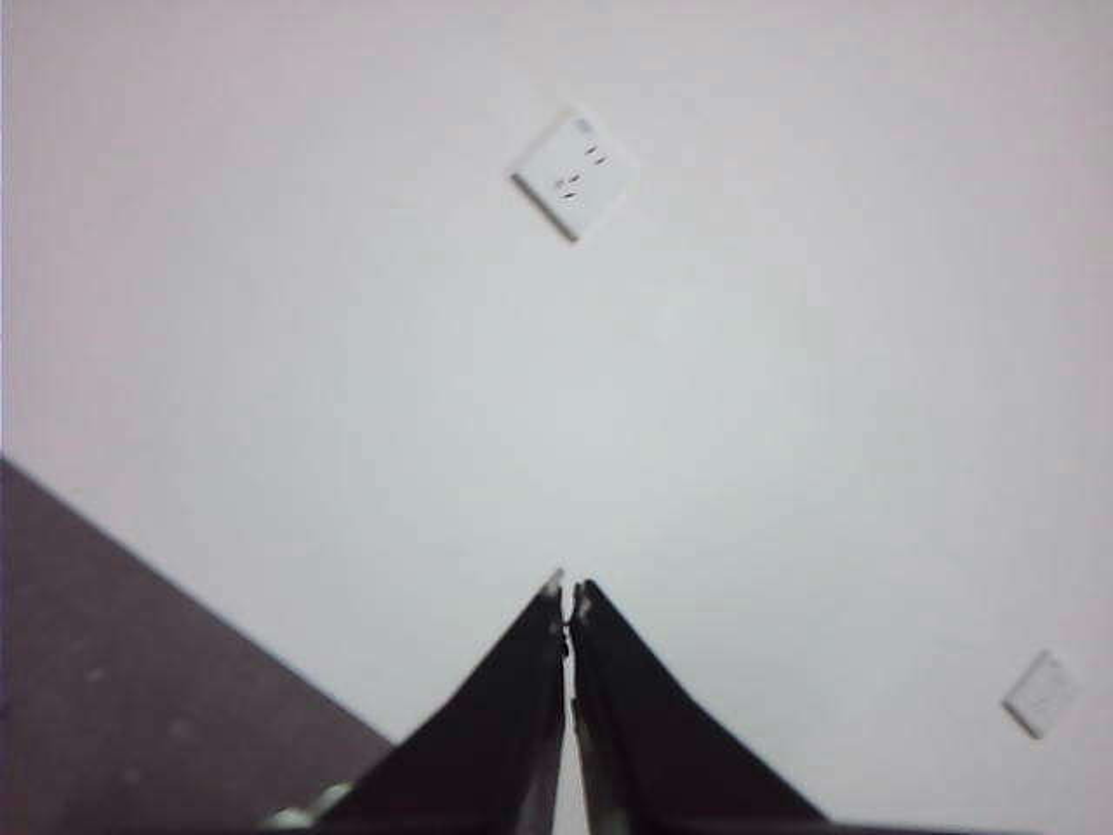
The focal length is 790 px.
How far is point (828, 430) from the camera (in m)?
0.871
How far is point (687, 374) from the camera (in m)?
0.825
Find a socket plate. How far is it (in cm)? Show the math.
Location: (573, 174)
Edges: (538, 139), (608, 210)
Size in pixels = sqrt((608 - 538)^2 + (210 - 139)^2) = 100 px
True size: about 9.5 cm
Depth = focal length * true size / size in pixels = 790 * 9.5 / 100 = 75.0 cm
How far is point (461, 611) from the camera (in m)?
0.779
